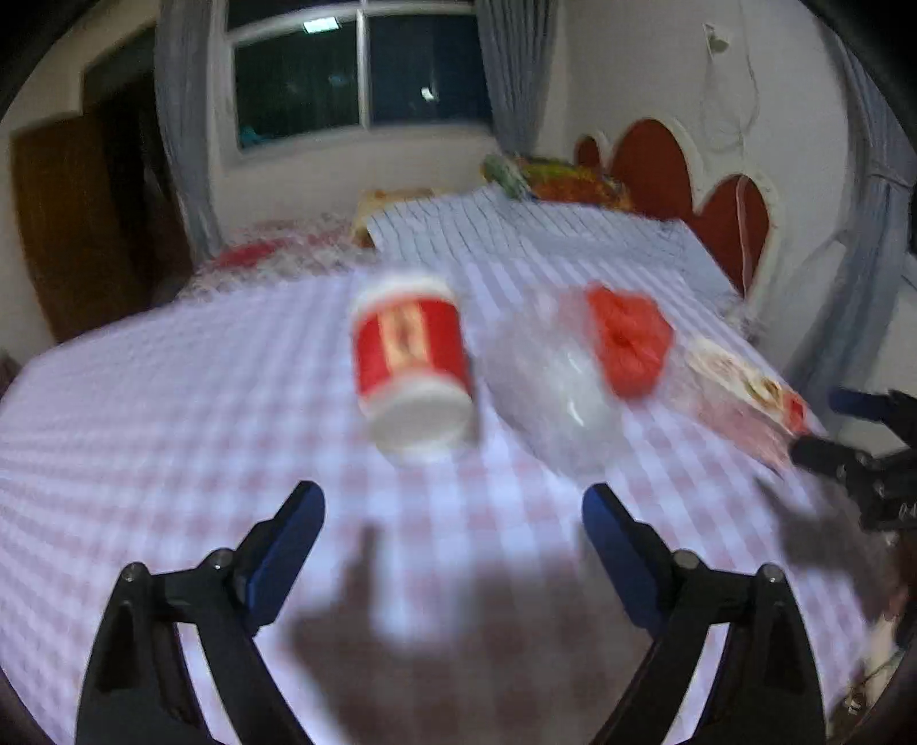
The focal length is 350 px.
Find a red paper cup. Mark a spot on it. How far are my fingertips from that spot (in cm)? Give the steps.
Where the fingertips would meet: at (447, 480), depth ≈ 13.1 cm
Red paper cup: at (413, 367), depth ≈ 15.2 cm
Ahead = object depth − fingertip depth = 15.2 − 13.1 = 2.1 cm
Right of the fingertips ≈ -1.5 cm
Down from the fingertips ≈ -4.4 cm
Straight-line distance = √(ahead² + right² + down²) = √(2.1² + (-1.5)² + (-4.4)²) = 5.1 cm
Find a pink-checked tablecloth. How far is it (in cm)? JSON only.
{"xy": [171, 401], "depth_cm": 20.5}
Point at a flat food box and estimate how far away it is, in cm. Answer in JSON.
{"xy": [745, 395], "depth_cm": 16.1}
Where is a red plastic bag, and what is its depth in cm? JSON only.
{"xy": [627, 338], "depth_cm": 19.3}
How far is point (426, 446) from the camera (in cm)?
17.4
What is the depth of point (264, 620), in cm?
6.3
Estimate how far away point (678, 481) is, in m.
0.154
